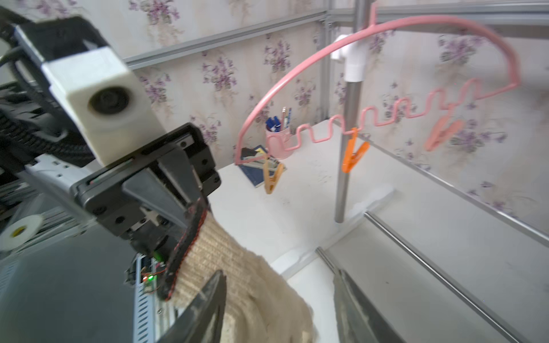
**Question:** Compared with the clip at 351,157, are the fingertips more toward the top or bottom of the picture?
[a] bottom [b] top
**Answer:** a

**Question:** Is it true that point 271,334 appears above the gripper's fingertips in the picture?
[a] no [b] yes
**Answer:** a

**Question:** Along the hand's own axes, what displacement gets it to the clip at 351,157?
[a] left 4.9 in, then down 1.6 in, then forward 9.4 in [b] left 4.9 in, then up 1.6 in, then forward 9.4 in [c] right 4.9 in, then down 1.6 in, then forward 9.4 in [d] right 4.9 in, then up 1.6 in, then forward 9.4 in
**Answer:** c

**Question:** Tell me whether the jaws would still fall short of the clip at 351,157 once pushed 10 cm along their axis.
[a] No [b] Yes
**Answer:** b

